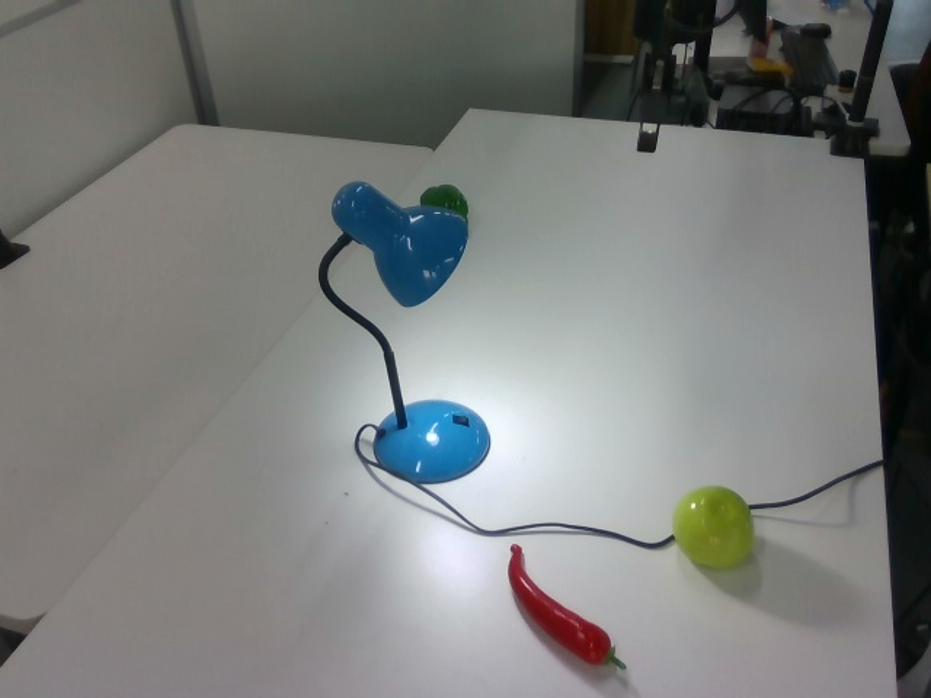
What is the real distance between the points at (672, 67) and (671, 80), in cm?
1.5
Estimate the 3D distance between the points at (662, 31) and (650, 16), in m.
0.020
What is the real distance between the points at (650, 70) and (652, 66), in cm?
0.6
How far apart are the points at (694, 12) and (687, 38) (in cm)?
2.7
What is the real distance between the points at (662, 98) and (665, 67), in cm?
3.2
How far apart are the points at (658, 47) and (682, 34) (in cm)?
2.8
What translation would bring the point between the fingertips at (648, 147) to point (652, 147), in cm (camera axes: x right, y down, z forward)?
0.2, 0.3, -1.3
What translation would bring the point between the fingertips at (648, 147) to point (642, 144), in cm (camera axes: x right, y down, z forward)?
-1.0, 0.0, -1.4
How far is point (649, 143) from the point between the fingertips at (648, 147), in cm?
1.8
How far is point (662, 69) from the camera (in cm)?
95.4
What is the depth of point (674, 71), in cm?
97.5
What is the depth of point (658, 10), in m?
0.930
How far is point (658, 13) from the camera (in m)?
0.931
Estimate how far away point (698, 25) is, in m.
0.949
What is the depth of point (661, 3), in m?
0.926
